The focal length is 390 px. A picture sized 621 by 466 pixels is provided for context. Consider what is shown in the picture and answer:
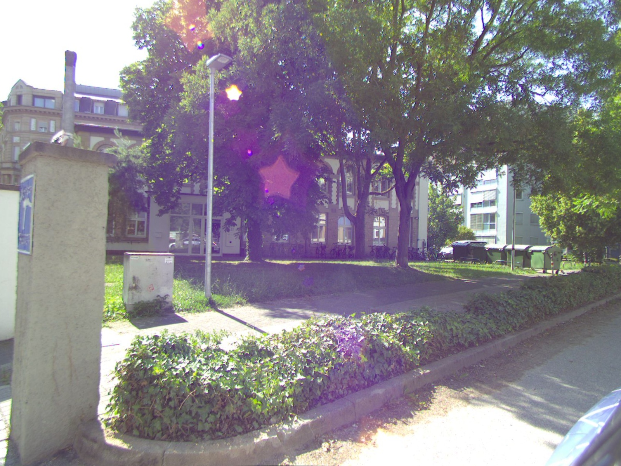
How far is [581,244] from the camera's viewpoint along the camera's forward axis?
38.1 meters

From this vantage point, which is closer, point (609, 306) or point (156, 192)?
point (609, 306)

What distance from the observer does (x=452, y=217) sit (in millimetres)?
45010

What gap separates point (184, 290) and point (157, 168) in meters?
11.4

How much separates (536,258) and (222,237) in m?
18.0

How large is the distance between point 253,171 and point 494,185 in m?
49.5

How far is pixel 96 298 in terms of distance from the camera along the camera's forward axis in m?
6.64

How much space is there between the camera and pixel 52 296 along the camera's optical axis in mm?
6358

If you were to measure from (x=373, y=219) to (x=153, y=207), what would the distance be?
52.3 ft

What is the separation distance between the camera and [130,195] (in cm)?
1716

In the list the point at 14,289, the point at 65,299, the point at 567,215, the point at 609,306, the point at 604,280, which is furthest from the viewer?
the point at 567,215

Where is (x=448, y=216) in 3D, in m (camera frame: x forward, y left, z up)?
(44.83, -15.52, 1.84)

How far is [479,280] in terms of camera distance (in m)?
13.4

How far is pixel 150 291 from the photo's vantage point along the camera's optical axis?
21.3 ft

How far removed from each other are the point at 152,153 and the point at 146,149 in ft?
1.87

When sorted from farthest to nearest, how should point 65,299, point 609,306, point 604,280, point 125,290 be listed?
point 604,280, point 609,306, point 65,299, point 125,290

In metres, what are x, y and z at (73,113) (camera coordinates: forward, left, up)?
(2.64, 1.70, 0.82)

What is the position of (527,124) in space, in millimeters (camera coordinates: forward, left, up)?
(9217, -4965, 2398)

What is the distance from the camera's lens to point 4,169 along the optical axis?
43.8 metres

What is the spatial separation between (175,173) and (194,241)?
8.58 meters

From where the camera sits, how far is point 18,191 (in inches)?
1756

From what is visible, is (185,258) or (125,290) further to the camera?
(185,258)

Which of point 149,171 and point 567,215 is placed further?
point 567,215
